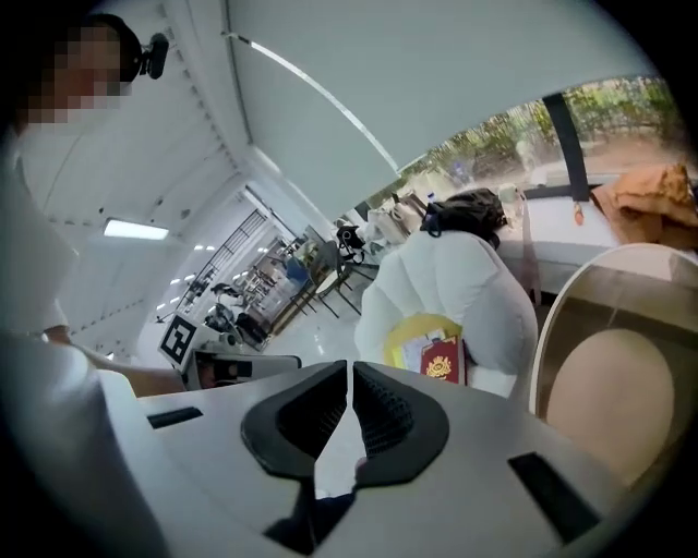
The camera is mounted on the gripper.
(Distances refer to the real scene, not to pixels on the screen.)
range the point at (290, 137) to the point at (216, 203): 7.8 ft.
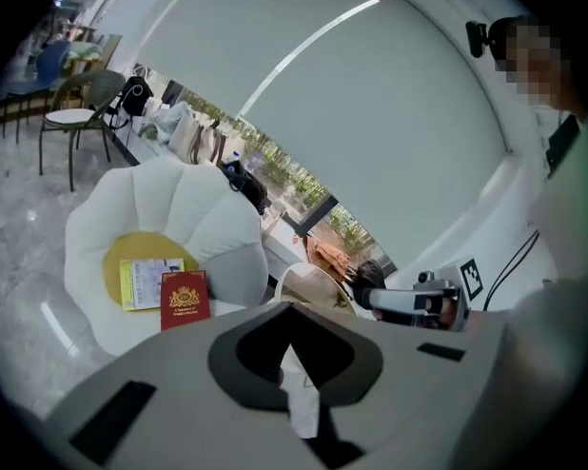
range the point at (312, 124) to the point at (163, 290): 3.5 ft.
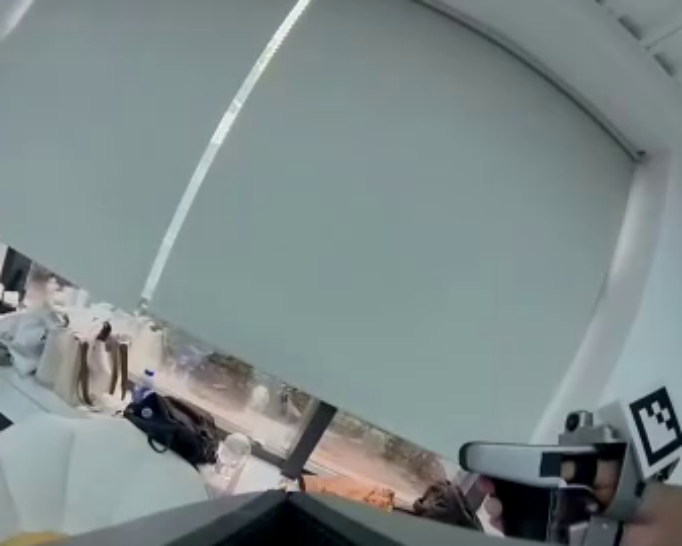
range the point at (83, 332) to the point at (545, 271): 6.0 ft.
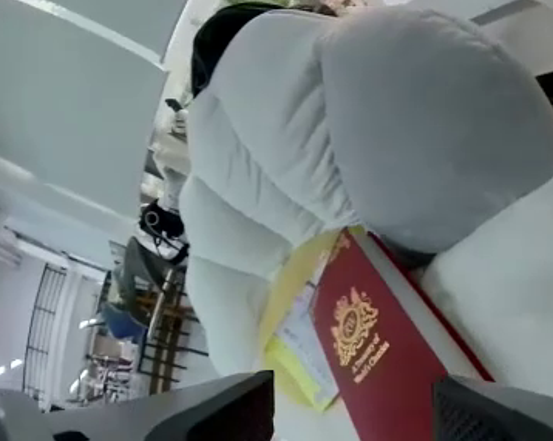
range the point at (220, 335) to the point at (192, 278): 0.6 ft.
